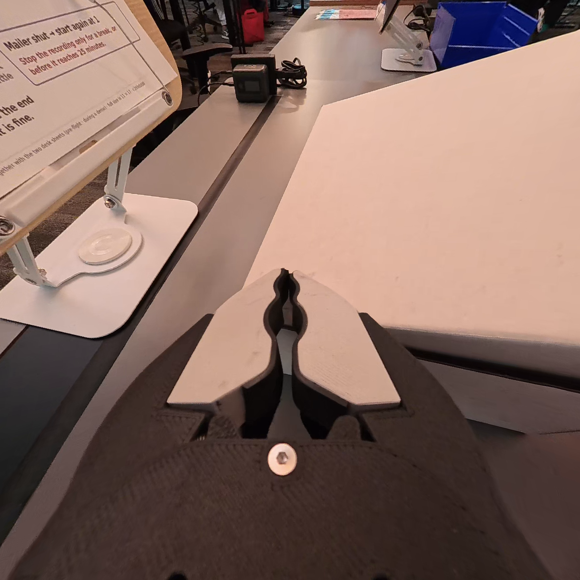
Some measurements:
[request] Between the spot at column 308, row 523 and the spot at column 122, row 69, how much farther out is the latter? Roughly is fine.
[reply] The range offset of the spot at column 122, row 69 beyond the spot at column 308, row 523 is 7 inches.
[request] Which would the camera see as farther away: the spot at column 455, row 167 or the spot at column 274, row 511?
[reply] Between the spot at column 455, row 167 and the spot at column 274, row 511, the one lying at greater depth is the spot at column 455, row 167.
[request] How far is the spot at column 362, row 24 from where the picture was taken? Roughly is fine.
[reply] Along the camera's viewing axis, the spot at column 362, row 24 is 43 inches out.
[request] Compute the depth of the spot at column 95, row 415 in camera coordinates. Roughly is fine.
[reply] The range from the camera to the spot at column 95, row 415 is 8 inches.
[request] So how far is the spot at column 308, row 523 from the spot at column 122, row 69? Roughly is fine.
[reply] The vector from the spot at column 308, row 523 to the spot at column 122, row 69 has a length of 13 inches.
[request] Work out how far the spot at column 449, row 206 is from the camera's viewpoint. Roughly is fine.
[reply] The picture puts the spot at column 449, row 206 at a depth of 6 inches.
